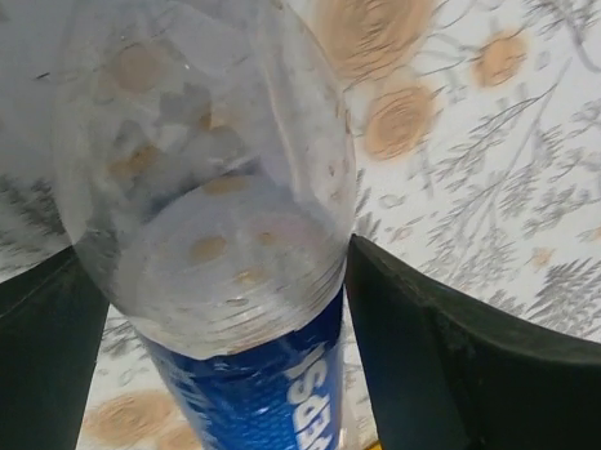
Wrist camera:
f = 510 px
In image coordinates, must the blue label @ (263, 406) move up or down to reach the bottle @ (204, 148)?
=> Up
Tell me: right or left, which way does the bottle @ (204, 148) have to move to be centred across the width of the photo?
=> Right
